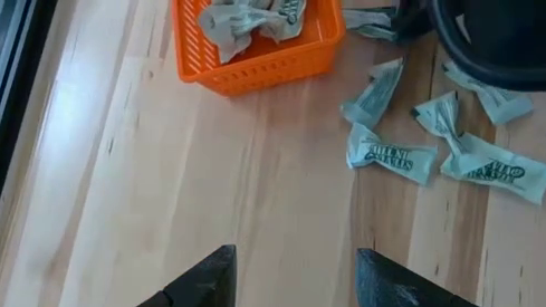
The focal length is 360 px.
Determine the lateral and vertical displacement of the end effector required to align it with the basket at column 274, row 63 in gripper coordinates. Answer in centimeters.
0.7 cm to the left, then 6.2 cm up

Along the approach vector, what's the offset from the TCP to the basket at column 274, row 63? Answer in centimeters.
approx. 15.8 cm

